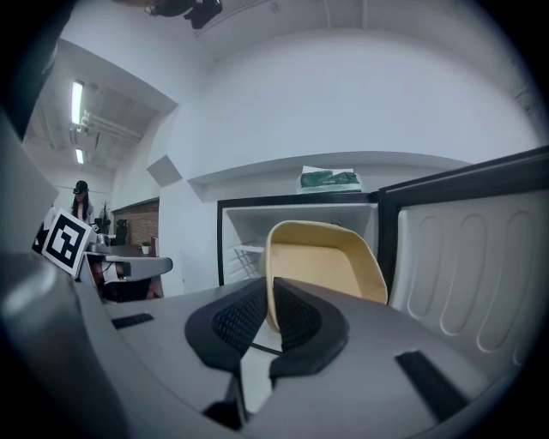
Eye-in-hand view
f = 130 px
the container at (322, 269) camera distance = 14.9 cm.
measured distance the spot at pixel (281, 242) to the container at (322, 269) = 6.2 cm.
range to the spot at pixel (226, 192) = 85.8 cm.
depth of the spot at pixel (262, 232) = 52.4 cm.
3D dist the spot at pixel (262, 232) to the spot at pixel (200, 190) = 70.5 cm.
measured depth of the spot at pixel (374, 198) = 21.9 cm.
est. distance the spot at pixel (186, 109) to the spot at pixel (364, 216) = 127.2 cm.
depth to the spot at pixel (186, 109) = 69.9 cm.
